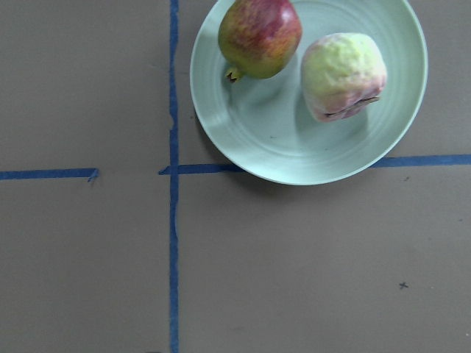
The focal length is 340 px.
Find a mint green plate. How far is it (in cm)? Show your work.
Location: (257, 120)
Edges: (191, 92), (423, 92)
Apparent size = 423 - 191 = 232 px
Physical size ≈ 22.4 cm
Depth = focal length × physical size / apparent size = 340 × 22.4 / 232 = 32.8 cm
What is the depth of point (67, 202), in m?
0.40
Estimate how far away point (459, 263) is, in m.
0.34
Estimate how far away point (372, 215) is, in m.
0.35
